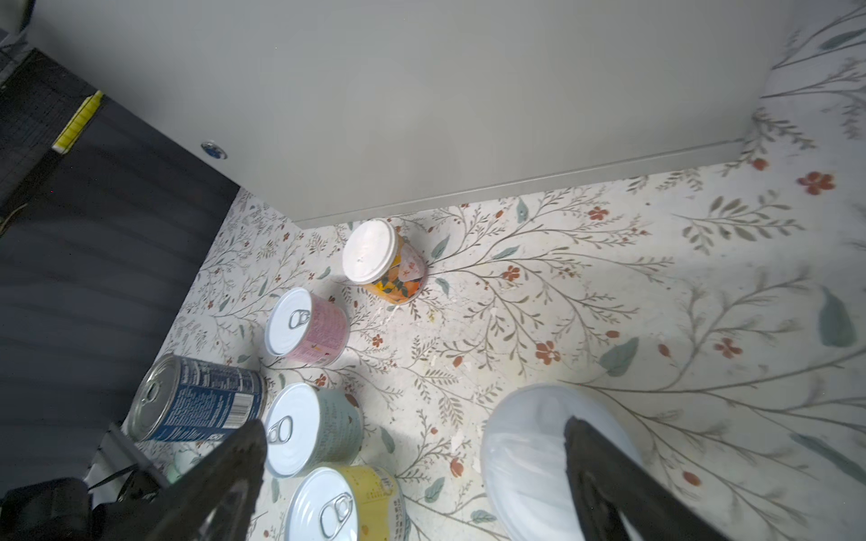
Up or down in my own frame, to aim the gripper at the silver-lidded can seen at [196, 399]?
down
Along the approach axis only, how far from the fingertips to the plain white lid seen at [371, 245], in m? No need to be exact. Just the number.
0.22
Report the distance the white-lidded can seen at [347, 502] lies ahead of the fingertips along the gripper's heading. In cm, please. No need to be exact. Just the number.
6
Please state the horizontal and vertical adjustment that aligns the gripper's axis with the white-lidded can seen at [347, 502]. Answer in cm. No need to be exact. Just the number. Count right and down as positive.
(-5, 16)
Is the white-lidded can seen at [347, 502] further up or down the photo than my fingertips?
Down.
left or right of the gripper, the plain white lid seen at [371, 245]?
left
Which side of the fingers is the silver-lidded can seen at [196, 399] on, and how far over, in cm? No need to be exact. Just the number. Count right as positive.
-24
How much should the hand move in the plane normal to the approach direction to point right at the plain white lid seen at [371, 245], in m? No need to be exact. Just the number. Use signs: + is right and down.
(-0.04, 0.03)
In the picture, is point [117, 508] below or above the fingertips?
Below.
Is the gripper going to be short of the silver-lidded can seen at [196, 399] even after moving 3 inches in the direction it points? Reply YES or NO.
YES.
